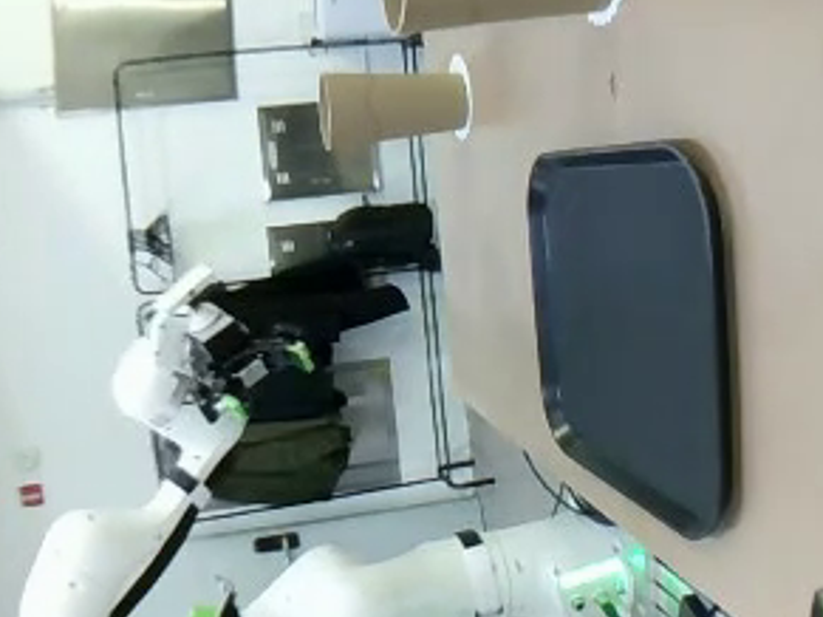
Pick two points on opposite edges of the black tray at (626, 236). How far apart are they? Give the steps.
True size: about 26.3 cm
Opposite edges: (620, 149), (645, 508)
Size in the image = sqrt((645 - 620)^2 + (508 - 149)^2) = 360 px
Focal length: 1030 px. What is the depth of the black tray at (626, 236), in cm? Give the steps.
Depth = focal length * true size / size in the image = 1030 * 26.3 / 360 = 75.2 cm
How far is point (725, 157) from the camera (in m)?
0.596
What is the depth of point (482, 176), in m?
1.100
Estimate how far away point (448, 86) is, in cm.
109.5
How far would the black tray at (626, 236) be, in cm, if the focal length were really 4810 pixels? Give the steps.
Depth = focal length * true size / size in the image = 4810 * 26.3 / 360 = 351.4 cm
